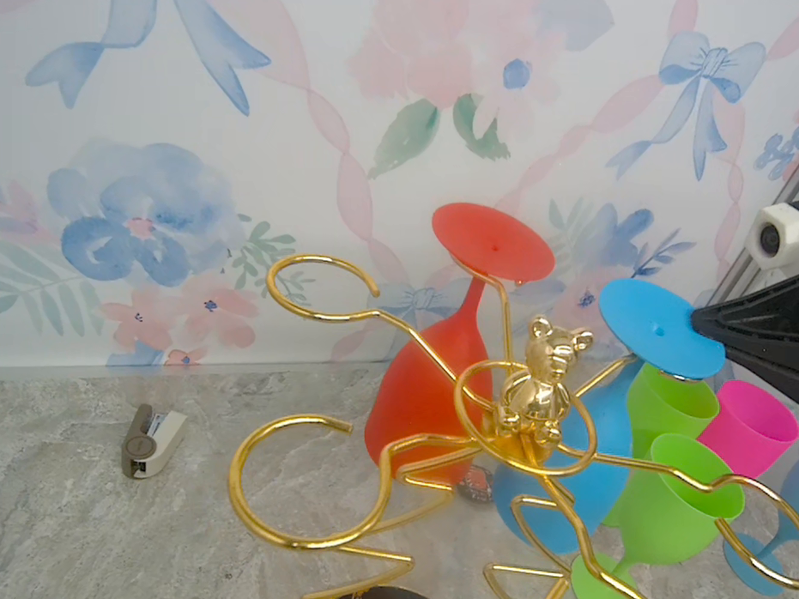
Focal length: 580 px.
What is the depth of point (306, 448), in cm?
58.1
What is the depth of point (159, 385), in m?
0.577
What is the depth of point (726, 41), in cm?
63.5
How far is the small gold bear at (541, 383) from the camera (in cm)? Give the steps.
Real size: about 4.5 cm
Opposite edges: (525, 433), (560, 329)
Size in the image = sqrt((560 - 525)^2 + (433 - 329)^2) = 110 px
Distance from the camera = focal length * real size / size in the image = 580 * 4.5 / 110 = 23.7 cm
